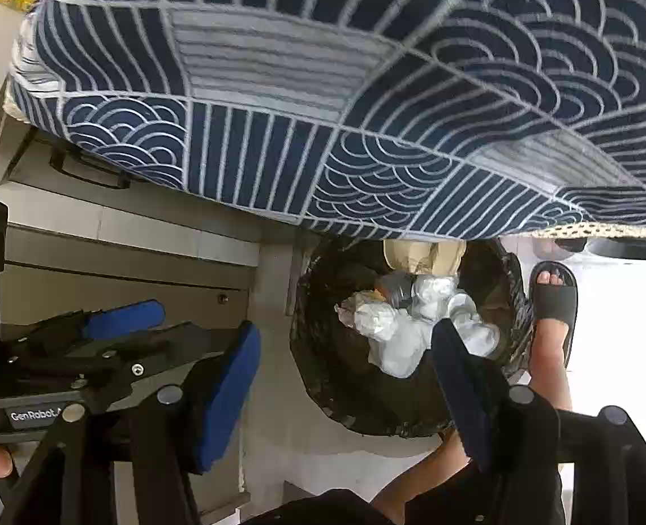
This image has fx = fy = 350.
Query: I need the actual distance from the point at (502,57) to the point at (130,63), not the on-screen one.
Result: 14 cm.
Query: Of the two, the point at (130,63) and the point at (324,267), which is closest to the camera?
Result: The point at (130,63).
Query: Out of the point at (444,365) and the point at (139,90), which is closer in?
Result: The point at (444,365).
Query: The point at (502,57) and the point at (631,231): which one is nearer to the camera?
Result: The point at (502,57).
